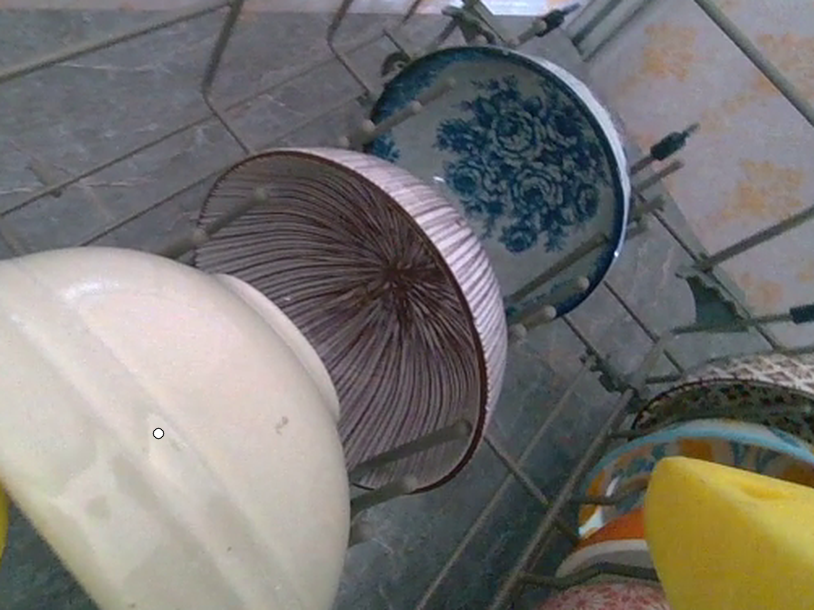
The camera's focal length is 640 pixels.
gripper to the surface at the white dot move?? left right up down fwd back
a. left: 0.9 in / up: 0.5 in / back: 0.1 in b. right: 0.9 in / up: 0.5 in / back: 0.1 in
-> a.
